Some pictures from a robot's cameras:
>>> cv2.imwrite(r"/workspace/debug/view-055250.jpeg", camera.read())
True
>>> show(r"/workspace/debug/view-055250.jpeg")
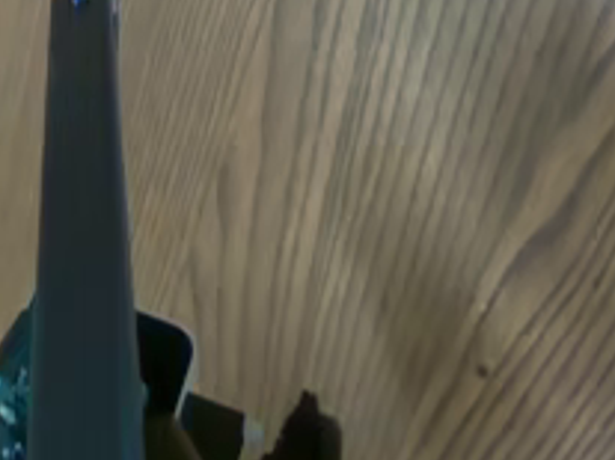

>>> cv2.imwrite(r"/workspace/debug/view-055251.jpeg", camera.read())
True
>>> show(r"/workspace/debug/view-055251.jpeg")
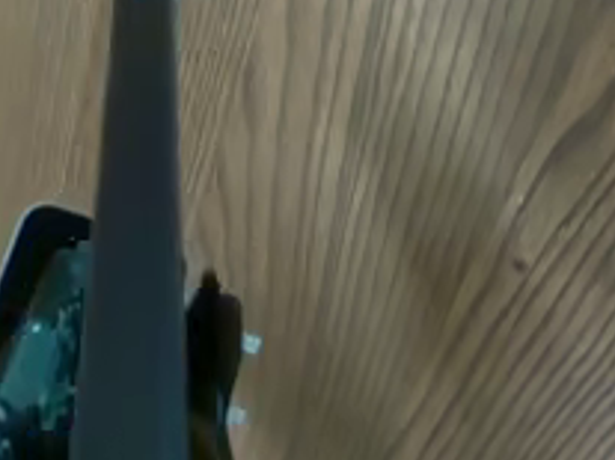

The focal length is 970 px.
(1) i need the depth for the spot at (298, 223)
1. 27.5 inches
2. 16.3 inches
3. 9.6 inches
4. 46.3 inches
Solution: 2
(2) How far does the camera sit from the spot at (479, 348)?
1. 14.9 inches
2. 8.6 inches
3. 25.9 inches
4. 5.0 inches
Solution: 1
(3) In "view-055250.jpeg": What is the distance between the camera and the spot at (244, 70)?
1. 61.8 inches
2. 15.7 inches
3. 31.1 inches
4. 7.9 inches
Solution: 2
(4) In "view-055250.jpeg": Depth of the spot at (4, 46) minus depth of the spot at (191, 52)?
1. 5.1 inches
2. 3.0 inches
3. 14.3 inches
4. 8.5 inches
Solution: 2
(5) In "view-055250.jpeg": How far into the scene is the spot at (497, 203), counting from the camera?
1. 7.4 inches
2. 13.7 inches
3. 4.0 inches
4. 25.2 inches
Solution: 2
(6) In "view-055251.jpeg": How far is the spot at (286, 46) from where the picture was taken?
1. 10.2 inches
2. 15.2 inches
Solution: 2
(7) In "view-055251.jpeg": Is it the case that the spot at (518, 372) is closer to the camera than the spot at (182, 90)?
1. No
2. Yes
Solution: 2
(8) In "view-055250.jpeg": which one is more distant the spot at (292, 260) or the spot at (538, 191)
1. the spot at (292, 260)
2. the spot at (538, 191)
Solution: 1
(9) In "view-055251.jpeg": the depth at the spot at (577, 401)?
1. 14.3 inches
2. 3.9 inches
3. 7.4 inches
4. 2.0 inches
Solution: 1
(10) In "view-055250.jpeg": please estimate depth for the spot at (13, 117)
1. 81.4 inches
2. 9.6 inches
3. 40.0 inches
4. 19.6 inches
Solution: 4
